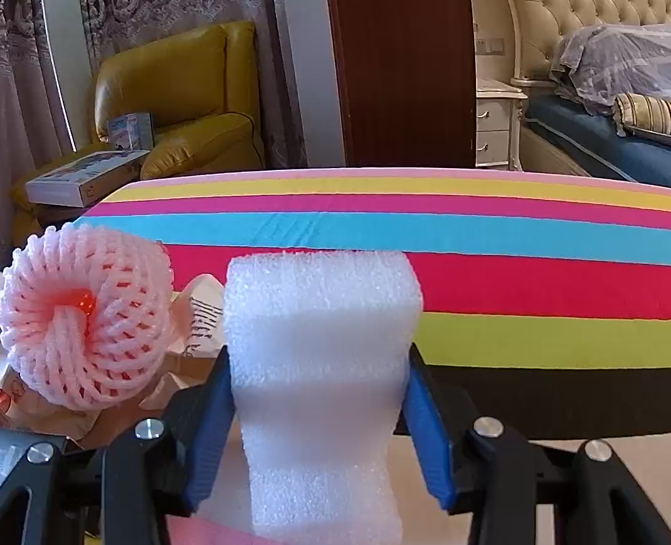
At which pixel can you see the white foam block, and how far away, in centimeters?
(322, 392), 10.0 centimeters

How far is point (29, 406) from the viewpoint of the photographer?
13.1 centimetres

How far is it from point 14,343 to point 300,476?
118 millimetres

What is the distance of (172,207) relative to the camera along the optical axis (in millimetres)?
412

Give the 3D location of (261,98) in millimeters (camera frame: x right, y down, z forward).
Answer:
(-329, -781, 1591)

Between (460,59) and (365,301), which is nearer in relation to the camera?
(365,301)

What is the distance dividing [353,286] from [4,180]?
1673mm

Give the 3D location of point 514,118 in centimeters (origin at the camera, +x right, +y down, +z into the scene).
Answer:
(76.1, -63.9, 141.7)

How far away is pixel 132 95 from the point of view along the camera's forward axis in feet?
4.42

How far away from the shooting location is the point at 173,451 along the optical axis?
0.07 metres

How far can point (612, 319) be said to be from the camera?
7.54 inches

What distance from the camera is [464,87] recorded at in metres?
0.64

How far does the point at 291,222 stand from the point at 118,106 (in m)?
1.52

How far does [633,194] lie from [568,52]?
1.32 meters

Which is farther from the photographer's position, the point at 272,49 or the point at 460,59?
the point at 272,49

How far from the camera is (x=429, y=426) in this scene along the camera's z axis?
8.3cm

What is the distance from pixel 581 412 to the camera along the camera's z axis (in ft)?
0.49

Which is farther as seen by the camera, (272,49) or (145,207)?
(272,49)
